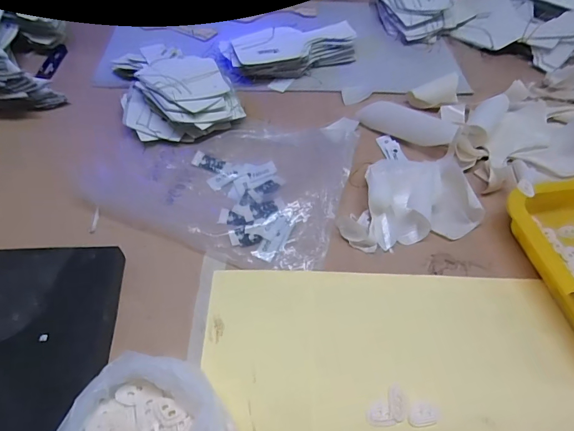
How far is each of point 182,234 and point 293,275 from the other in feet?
0.412

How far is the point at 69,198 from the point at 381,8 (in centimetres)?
60.4

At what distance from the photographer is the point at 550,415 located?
0.315 meters

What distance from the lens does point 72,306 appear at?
33.0 centimetres

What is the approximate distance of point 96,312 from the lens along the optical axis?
1.071ft

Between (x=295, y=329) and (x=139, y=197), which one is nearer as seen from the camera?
(x=295, y=329)

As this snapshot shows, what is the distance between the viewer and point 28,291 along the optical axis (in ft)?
1.098

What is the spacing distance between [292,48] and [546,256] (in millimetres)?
424

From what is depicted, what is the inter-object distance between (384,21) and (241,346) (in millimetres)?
611

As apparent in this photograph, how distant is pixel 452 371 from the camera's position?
13.24 inches

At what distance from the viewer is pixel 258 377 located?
32.6cm

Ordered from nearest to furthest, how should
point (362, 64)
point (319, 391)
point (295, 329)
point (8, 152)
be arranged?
point (319, 391) < point (295, 329) < point (8, 152) < point (362, 64)

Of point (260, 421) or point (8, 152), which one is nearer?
point (260, 421)

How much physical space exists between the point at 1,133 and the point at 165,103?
20.9cm

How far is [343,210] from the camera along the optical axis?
429 millimetres

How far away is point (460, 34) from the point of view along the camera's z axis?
685 mm

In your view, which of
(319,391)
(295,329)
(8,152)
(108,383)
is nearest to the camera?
(108,383)

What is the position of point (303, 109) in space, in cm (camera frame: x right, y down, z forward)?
(2.4, -14.8, 54.1)

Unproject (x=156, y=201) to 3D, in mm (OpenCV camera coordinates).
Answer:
(-146, -15, 432)

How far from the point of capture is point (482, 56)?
663mm

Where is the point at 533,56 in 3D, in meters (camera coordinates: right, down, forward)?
(0.403, -0.260, 0.634)

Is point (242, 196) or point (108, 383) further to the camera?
point (242, 196)

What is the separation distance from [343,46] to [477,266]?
1.303ft
